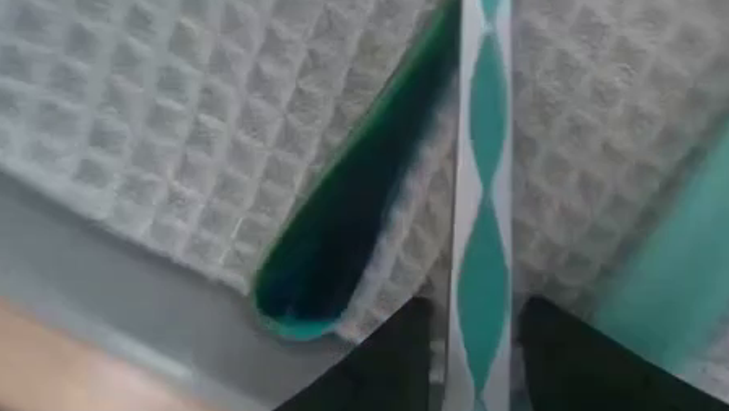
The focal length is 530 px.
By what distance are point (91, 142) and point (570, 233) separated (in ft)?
0.295

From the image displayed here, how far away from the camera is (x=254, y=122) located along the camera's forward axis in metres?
0.095

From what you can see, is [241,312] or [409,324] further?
[241,312]

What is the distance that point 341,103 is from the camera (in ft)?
0.300

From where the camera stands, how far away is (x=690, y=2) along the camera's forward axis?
7.6cm

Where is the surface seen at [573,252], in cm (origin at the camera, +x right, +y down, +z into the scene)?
(3.8, 0.9, 9.2)

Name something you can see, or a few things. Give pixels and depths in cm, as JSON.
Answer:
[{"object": "striped utensil handle", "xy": [481, 125], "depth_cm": 8.6}]

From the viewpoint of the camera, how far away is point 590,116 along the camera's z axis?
8.4 cm

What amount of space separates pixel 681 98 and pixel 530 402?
0.201 ft

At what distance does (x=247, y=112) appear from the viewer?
95mm

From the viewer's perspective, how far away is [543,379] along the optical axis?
8.6 centimetres

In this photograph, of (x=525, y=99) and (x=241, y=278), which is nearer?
(x=525, y=99)

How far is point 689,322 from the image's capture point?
8.8 centimetres

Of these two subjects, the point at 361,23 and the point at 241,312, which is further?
the point at 241,312

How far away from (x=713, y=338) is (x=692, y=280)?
0.044ft

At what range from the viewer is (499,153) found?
0.283ft

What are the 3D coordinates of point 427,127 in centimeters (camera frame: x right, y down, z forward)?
(1.1, -1.3, 9.0)

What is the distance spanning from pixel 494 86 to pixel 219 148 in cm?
5.0
